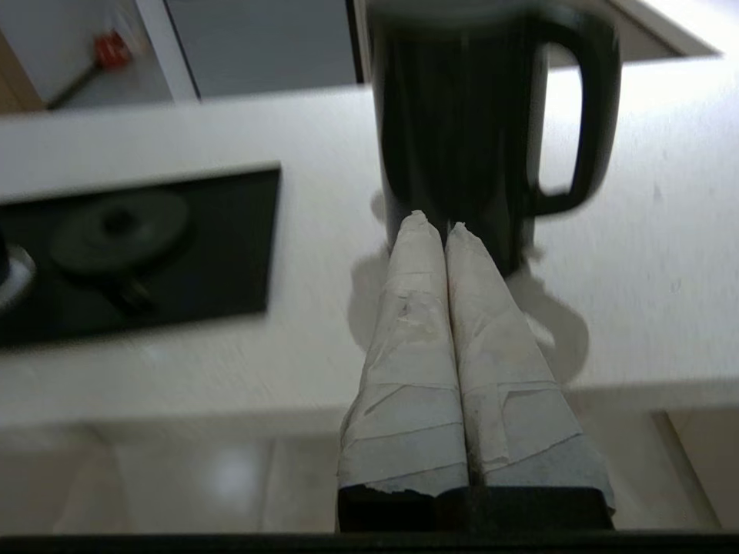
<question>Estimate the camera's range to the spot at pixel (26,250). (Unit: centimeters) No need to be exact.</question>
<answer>48 cm.</answer>
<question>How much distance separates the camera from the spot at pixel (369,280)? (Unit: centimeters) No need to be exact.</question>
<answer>40 cm.</answer>
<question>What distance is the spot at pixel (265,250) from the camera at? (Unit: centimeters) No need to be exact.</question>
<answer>44 cm.</answer>
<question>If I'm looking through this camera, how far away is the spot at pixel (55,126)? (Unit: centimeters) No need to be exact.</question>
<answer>68 cm.</answer>
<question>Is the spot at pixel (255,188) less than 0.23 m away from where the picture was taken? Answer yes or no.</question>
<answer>No.</answer>
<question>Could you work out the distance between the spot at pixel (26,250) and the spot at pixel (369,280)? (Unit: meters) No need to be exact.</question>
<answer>0.33 m.</answer>
